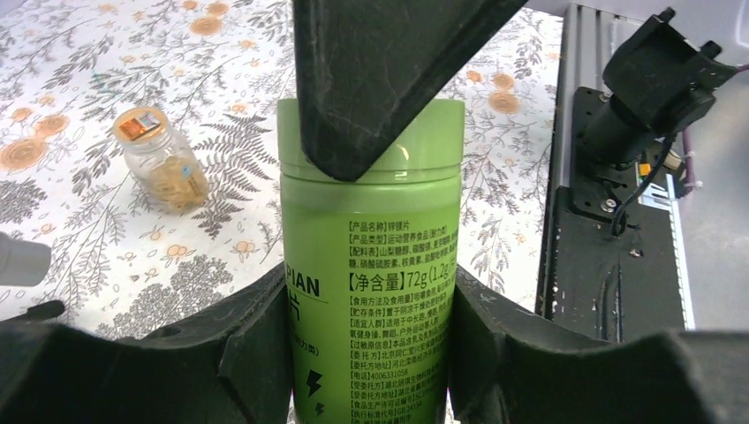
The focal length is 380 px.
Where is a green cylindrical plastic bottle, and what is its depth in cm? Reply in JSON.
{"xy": [371, 265], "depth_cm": 8.7}
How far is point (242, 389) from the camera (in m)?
0.077
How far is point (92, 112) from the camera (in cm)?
41.3
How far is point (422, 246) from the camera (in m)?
0.089
